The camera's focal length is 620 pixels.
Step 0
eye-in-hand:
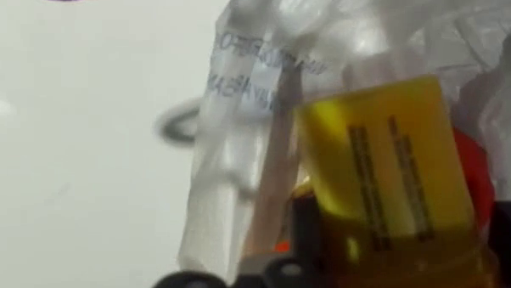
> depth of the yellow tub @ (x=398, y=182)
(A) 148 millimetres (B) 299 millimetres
A
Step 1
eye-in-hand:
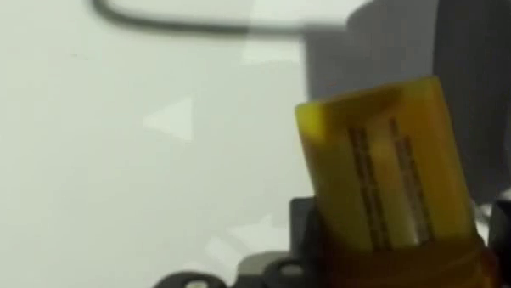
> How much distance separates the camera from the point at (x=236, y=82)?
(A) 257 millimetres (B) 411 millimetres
A
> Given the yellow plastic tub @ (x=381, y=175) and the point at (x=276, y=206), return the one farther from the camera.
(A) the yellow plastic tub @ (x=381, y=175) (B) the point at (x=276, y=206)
B
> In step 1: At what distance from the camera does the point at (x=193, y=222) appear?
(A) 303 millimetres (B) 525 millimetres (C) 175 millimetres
A
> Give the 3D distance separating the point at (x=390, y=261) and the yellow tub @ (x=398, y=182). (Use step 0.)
19 millimetres.
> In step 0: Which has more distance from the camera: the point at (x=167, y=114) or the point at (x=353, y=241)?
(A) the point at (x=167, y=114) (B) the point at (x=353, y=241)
A
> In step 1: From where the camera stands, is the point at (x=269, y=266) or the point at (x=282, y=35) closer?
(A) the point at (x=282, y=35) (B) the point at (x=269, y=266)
B
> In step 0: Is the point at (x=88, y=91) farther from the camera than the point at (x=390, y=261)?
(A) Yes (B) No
A
